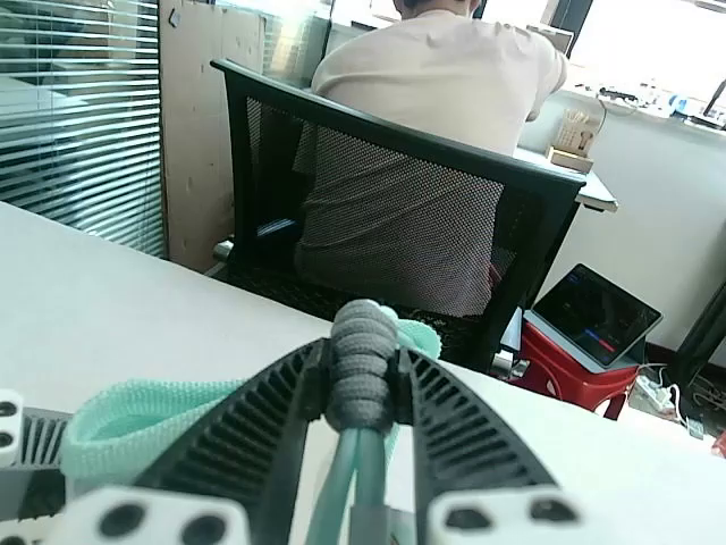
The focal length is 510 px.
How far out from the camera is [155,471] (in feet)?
0.283

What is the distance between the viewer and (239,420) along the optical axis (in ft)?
0.325

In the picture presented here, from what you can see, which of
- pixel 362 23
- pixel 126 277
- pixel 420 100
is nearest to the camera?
pixel 126 277

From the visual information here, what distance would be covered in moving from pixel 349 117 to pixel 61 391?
1.568 feet

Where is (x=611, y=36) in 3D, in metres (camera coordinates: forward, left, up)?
(2.095, -0.961, 0.963)

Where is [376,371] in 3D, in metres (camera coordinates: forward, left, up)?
(0.133, 0.000, -0.026)

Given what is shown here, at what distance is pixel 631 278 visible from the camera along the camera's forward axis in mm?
2372

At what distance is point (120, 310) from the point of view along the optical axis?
1.657 ft

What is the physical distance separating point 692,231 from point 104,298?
2.400 m

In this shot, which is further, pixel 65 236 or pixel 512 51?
pixel 512 51

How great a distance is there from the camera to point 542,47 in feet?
2.864

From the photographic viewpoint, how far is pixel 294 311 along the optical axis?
0.583 meters

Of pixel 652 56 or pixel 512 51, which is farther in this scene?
pixel 652 56

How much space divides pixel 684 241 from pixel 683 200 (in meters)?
0.185

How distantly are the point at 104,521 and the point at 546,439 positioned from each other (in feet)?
1.631

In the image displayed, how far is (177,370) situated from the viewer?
45.5 cm

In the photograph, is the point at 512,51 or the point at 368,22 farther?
the point at 368,22

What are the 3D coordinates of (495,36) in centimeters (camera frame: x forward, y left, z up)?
(83.1, -19.2, 38.2)

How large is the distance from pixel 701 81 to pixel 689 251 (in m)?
0.716

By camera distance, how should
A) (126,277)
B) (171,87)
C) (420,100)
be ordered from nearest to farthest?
(126,277)
(420,100)
(171,87)

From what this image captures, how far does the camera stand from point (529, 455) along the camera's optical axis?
9.2 centimetres

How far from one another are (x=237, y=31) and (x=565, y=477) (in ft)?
4.036

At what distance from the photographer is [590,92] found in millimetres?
2155
